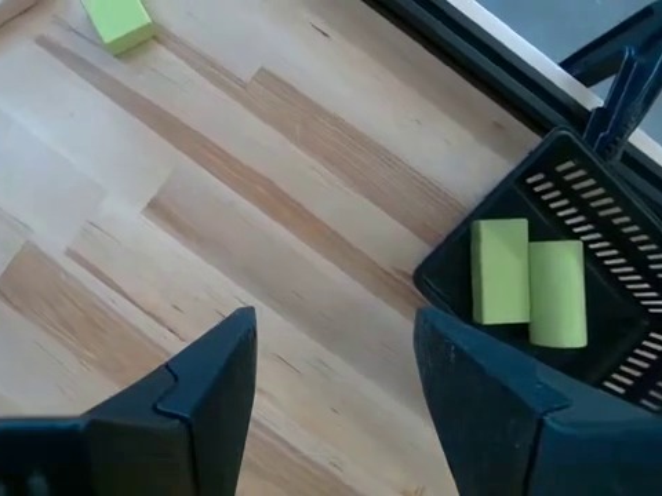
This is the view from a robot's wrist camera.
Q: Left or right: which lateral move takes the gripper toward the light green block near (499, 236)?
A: right
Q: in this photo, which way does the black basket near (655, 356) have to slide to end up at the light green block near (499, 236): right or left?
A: left
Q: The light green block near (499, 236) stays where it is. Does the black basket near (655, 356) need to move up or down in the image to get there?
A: up
